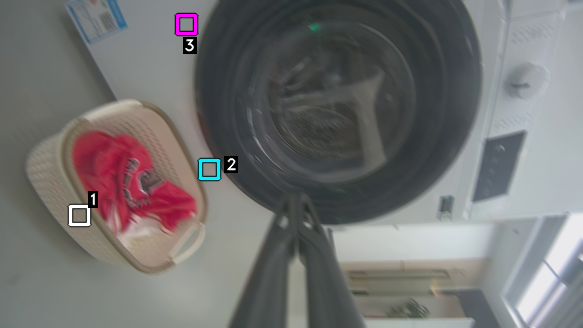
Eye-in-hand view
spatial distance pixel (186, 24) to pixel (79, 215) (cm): 31
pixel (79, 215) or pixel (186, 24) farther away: pixel (186, 24)
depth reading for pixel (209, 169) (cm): 47
